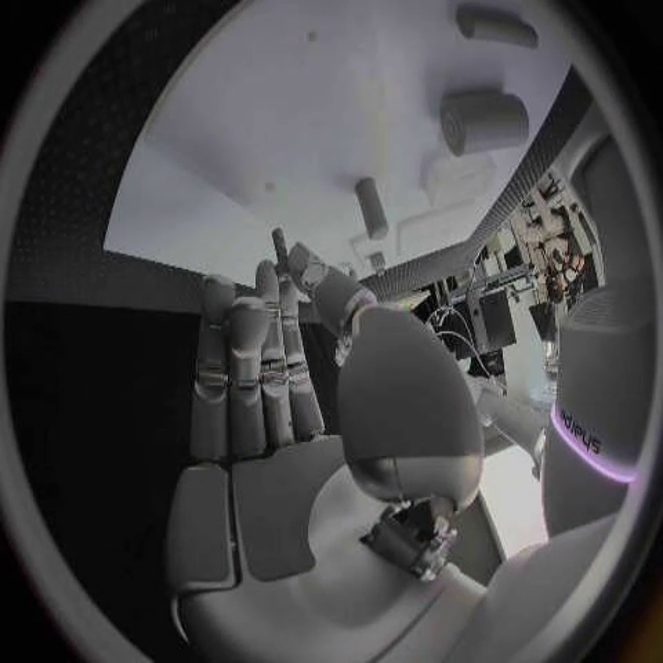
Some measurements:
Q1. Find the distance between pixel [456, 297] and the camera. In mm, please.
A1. It's roughly 1015 millimeters from the lens.

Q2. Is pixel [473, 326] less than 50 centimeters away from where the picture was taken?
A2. no

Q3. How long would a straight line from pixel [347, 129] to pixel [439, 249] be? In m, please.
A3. They're about 0.329 meters apart.

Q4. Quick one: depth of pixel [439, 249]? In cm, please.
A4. Approximately 32.6 centimeters.

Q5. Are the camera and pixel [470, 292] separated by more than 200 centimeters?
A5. no

